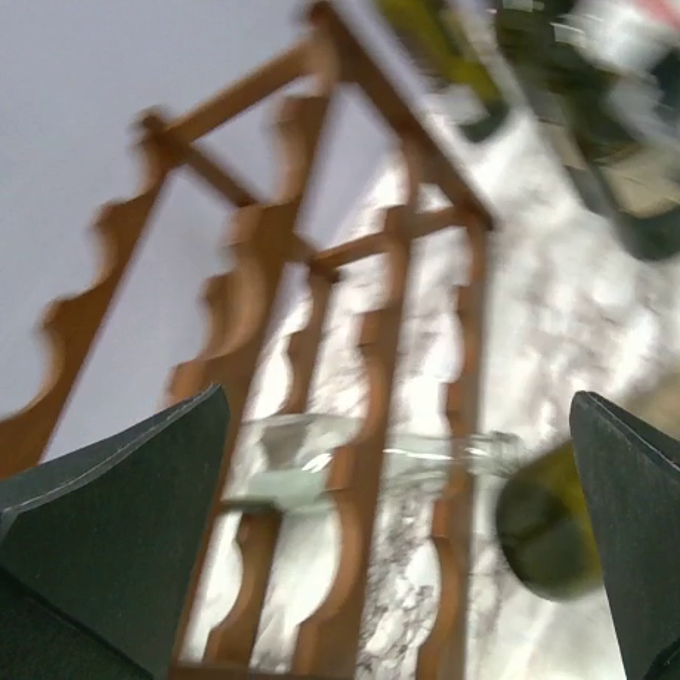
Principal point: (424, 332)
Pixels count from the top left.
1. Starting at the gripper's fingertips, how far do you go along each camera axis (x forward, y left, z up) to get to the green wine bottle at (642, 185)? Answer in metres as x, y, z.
(0.244, -0.155, 0.119)
